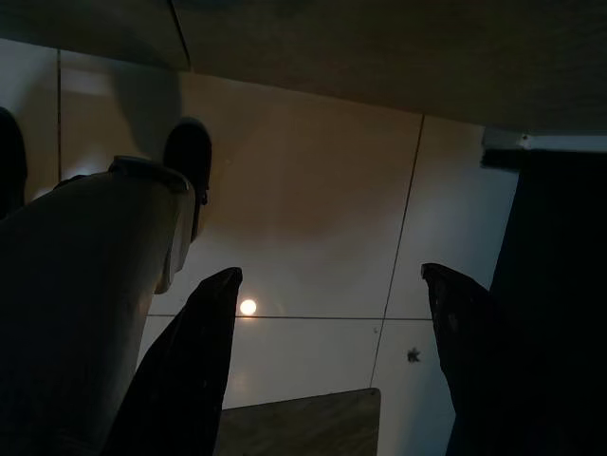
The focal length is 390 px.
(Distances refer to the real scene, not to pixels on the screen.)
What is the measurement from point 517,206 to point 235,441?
670mm

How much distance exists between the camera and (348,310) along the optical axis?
0.70 m

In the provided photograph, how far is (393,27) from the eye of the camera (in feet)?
0.79

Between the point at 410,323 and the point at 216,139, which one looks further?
the point at 410,323

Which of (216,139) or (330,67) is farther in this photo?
(216,139)

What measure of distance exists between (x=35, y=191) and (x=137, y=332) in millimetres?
504

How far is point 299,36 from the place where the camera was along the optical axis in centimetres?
29.0

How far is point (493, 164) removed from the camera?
2.291ft

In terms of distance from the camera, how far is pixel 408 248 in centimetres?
69.9

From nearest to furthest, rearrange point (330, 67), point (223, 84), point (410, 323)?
1. point (330, 67)
2. point (223, 84)
3. point (410, 323)

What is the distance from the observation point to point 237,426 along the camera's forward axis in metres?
0.70

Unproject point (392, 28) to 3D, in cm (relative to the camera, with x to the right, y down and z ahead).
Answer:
(5.6, -12.3, 24.2)

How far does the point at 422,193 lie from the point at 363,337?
0.952ft

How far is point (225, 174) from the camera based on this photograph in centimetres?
57.9

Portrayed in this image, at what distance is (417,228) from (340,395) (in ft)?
1.16

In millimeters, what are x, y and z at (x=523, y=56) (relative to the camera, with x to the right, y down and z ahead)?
(150, -113, 262)

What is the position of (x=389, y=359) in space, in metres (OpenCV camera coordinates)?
(0.167, 0.269, 0.747)

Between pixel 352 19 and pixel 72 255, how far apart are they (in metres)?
0.21

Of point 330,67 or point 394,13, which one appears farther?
point 330,67

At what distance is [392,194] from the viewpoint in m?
0.67

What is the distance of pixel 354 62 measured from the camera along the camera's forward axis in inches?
13.28

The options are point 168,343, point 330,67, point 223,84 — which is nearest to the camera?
point 168,343

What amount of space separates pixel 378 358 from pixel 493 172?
1.350 feet
